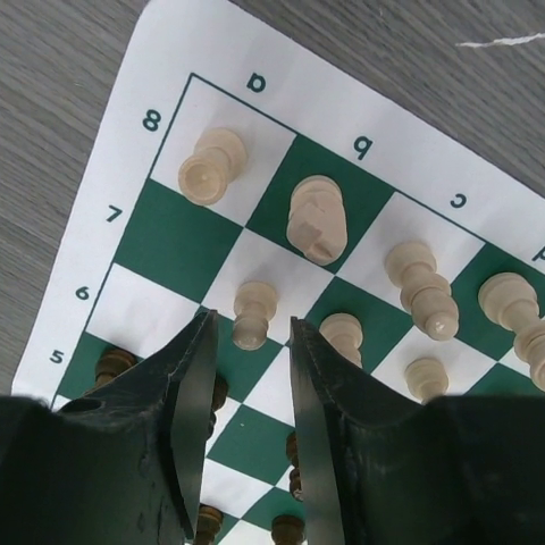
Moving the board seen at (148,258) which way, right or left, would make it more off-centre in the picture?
Left.
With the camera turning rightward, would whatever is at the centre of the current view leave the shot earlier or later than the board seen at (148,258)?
Later.
